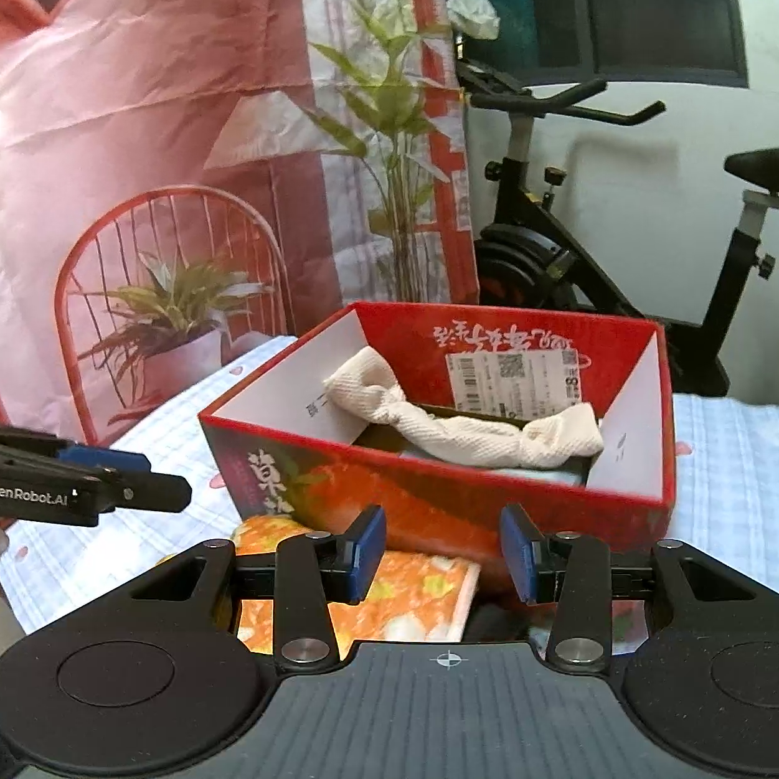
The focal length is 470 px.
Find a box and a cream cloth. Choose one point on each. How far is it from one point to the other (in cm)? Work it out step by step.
Box: pixel (279, 443), depth ≈ 27.2 cm
Cream cloth: pixel (363, 387), depth ≈ 41.9 cm
Gap across the image ≈ 4.9 cm
Depth gap = 41.9 - 27.2 = 14.7 cm
Distance = √(gap across the image² + depth gap²) = √(4.9² + 14.7²) = 15.5 cm
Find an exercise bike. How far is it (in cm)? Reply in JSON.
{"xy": [528, 260], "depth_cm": 111.8}
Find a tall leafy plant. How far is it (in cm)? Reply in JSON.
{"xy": [387, 97], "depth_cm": 79.3}
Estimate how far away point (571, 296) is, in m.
1.120
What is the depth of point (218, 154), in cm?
60.3
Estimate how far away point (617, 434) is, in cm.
34.3
